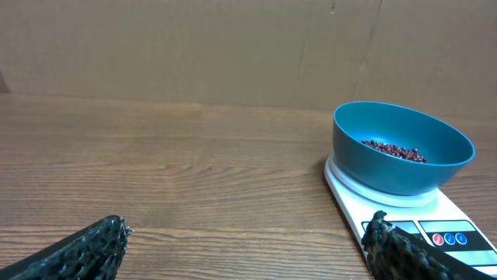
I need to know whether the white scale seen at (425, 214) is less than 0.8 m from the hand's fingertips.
yep
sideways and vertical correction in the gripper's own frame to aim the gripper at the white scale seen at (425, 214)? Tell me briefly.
It's 0.218 m to the right and 0.145 m down.
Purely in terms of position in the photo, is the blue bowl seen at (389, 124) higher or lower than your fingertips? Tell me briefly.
In the photo, the blue bowl seen at (389, 124) appears higher than the fingertips.
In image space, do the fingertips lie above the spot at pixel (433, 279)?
Yep.
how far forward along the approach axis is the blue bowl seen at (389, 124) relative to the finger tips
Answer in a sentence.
Depth-wise, along the approach, the blue bowl seen at (389, 124) lies in front of the fingers by 0.305 m.
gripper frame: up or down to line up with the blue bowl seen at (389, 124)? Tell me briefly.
It's down.
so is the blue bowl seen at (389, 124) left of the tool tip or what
nope
